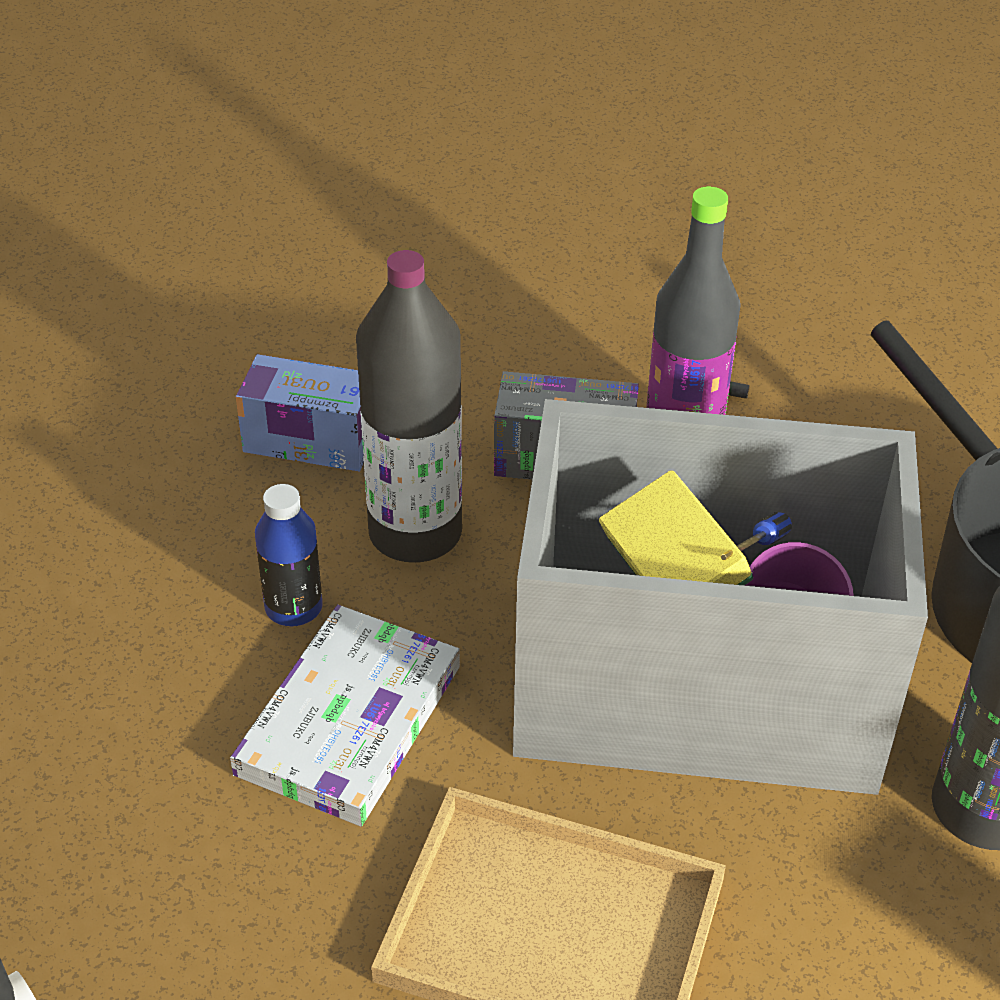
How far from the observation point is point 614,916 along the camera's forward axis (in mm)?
1327

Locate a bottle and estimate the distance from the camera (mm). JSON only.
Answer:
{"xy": [411, 416], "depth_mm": 1461}

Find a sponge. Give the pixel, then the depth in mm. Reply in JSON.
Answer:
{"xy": [673, 536], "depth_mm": 1355}

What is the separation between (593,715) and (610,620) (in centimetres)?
11.7

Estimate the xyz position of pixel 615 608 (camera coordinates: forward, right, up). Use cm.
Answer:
(129.1, 8.6, -8.1)

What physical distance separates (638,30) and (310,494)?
934 mm

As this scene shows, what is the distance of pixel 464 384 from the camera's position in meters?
1.765

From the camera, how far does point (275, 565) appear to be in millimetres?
1479

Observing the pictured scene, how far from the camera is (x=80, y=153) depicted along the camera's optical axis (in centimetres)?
205.0

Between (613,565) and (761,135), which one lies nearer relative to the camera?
(613,565)

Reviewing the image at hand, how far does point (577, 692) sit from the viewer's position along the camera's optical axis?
136.6 centimetres

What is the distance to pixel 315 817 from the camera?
139.2cm

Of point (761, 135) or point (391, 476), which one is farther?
point (761, 135)

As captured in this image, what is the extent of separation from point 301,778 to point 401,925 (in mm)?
153

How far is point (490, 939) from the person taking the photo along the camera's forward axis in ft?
4.304

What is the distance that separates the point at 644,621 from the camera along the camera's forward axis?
51.07 inches

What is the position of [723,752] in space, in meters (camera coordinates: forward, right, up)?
(1.398, 0.181, -0.204)

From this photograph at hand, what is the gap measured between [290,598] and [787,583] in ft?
1.402

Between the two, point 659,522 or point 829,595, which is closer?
point 829,595
